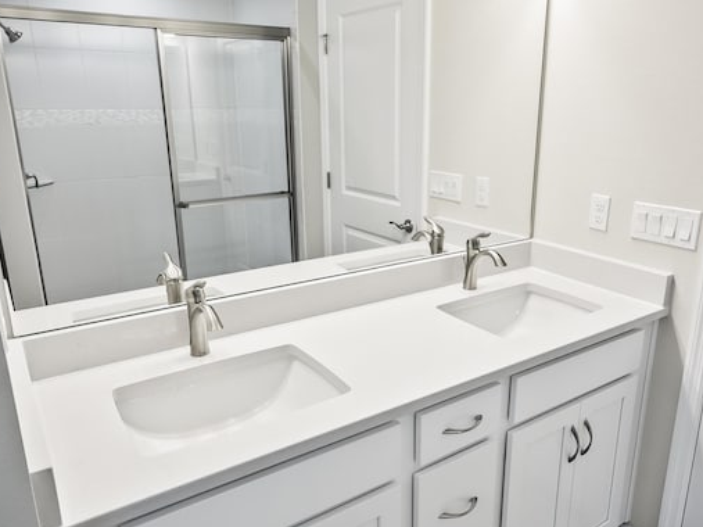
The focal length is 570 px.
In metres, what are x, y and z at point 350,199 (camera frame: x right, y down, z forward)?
(0.00, -0.19, 1.66)

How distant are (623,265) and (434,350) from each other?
31.7 inches

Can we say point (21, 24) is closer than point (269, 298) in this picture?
Yes

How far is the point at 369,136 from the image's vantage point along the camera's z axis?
1.70 meters

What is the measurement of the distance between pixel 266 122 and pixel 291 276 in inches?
16.9

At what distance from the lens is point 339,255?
1699 millimetres

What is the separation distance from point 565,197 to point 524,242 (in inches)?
9.1

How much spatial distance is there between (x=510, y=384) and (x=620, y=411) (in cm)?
57

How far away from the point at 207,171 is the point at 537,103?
122 centimetres

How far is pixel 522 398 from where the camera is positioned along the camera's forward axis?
4.68 ft

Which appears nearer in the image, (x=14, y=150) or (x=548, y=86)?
(x=14, y=150)

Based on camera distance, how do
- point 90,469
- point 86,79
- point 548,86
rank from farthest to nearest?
point 548,86
point 86,79
point 90,469

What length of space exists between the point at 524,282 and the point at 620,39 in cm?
83

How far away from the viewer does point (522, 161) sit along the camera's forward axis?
2031 mm

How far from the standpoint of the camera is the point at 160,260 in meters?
1.37

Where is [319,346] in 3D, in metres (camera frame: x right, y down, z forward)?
(-0.08, 0.21, 1.47)

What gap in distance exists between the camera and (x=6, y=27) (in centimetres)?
113

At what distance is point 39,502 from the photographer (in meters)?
0.83

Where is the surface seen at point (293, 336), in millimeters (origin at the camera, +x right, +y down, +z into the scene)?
(-155, 196, 1525)

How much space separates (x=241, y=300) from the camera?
153 cm

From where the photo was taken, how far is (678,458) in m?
1.72

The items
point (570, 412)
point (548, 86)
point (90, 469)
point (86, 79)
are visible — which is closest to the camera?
point (90, 469)

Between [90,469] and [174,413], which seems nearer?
[90,469]
